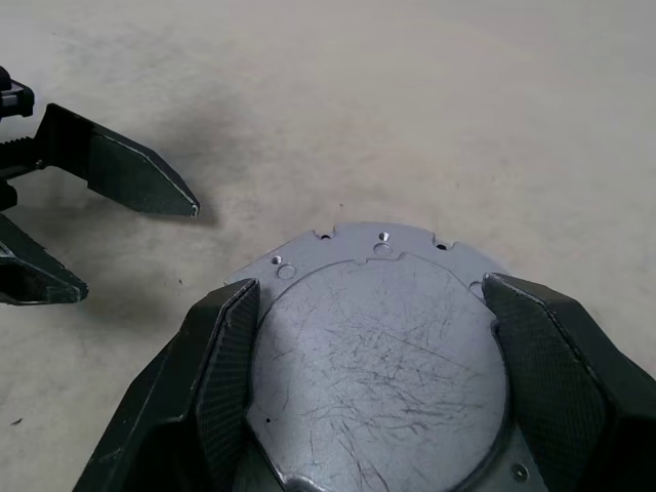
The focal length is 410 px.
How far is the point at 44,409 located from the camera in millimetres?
120

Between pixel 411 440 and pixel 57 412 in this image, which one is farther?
pixel 57 412

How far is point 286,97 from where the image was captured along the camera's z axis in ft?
0.792

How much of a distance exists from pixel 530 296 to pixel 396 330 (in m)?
0.030

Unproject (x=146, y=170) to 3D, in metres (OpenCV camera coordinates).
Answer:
(-0.070, -0.030, 0.160)

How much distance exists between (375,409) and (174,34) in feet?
1.039

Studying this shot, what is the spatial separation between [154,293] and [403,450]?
0.355 feet

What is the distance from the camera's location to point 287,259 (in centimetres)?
11.0

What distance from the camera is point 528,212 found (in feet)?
0.579

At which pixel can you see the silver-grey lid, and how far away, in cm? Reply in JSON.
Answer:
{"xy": [380, 349], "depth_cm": 9.2}

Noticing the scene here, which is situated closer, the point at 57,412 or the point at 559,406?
the point at 559,406

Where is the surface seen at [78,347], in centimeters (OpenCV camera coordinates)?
(-8.1, 3.4, 13.3)

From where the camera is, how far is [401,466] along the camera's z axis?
2.99 inches

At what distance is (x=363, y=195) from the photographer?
185 millimetres

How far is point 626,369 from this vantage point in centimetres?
6.1

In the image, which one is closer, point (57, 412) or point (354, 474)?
point (354, 474)

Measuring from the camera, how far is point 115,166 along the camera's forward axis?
0.538ft

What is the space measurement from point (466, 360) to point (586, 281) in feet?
0.306
